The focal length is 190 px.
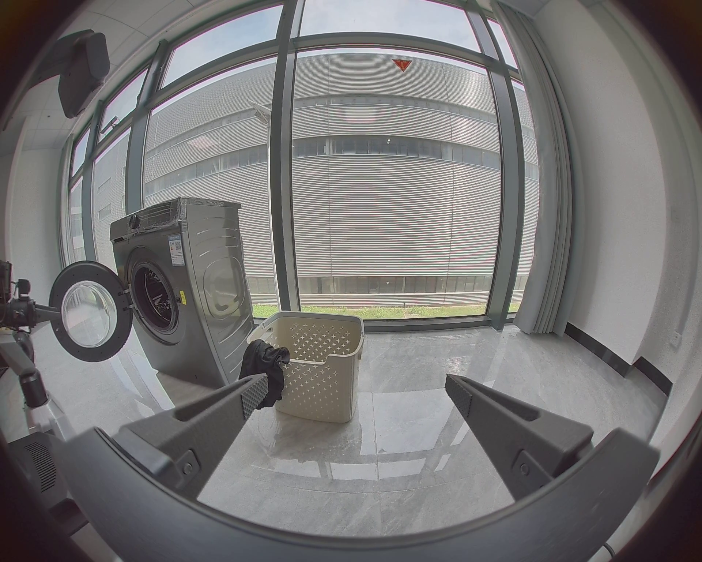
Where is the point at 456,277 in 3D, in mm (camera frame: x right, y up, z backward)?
(732, 19, -1222)

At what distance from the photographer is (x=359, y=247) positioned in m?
1.165

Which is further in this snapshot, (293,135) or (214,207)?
(293,135)

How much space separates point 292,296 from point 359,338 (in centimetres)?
61.3

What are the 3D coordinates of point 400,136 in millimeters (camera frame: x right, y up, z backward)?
(295, 861, -951)

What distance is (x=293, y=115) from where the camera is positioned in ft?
2.975

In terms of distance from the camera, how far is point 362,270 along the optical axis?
1.211 meters

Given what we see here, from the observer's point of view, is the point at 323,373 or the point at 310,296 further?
the point at 310,296

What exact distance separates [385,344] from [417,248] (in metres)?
0.637

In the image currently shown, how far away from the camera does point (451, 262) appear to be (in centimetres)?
118.8

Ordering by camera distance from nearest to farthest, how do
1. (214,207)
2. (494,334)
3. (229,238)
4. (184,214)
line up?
(184,214), (214,207), (229,238), (494,334)

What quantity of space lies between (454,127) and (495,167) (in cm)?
38.4

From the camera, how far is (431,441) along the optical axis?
1.678 feet

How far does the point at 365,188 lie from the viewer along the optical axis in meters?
1.055

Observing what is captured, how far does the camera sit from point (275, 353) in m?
0.523

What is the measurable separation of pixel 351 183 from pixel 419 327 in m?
1.027

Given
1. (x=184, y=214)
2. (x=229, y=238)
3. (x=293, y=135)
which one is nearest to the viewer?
(x=184, y=214)

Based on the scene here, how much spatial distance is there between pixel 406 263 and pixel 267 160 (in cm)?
111.0

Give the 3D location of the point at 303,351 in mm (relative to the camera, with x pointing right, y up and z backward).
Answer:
(-216, -321, -815)

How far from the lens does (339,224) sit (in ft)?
3.677

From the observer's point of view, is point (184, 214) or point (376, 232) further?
point (376, 232)

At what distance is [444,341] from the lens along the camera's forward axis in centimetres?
110.7

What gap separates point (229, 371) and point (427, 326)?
1.206 meters
